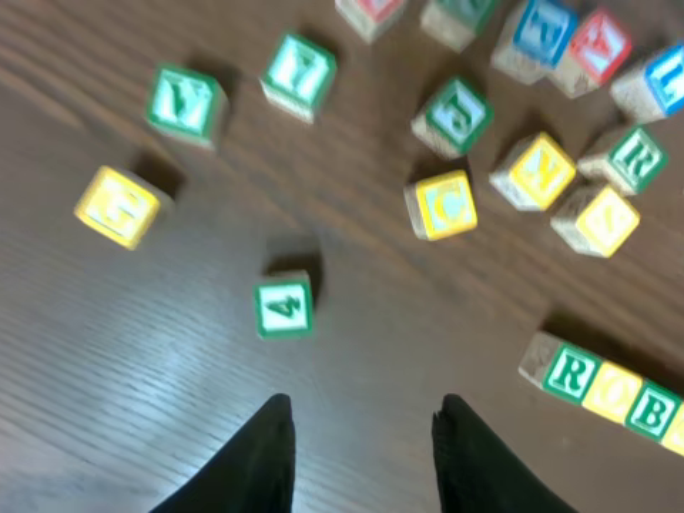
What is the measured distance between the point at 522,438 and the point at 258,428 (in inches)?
10.81

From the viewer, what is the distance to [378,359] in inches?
11.34

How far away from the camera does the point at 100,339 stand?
10.78 inches

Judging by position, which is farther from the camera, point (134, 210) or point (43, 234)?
point (43, 234)

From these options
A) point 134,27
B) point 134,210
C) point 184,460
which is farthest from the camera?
point 184,460

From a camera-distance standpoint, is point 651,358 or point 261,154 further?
point 651,358

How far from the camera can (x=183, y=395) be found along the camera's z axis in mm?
281

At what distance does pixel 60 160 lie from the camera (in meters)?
0.262

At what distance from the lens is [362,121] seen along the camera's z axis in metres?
0.273

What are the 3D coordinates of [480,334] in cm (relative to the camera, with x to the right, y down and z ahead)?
(8.9, 5.0, 29.2)

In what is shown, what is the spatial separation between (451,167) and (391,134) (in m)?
0.042

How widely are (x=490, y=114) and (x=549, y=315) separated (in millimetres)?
135

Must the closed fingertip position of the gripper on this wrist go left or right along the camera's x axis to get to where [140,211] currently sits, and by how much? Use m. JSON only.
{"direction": "left", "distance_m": 0.105}

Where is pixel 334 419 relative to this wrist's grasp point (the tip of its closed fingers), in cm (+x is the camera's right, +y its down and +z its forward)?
(-0.8, 6.8, 19.4)

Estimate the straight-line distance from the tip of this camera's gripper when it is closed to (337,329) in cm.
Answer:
18.9

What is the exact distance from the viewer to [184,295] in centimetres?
27.5

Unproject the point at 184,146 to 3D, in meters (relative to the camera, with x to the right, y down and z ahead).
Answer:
(-0.089, -0.063, 0.267)

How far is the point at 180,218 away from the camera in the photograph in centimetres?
27.1

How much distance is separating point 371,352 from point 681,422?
0.648ft

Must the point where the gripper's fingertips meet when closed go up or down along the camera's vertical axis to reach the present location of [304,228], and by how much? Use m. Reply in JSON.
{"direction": "up", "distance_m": 0.050}

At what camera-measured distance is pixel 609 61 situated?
251 millimetres

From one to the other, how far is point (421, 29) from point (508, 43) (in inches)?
2.05

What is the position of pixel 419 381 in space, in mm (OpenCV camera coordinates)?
(49, 79, 291)

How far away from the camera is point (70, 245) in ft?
0.877

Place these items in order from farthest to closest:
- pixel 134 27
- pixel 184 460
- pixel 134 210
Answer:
1. pixel 184 460
2. pixel 134 27
3. pixel 134 210

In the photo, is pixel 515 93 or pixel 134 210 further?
pixel 515 93

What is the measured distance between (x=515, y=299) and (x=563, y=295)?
33 millimetres
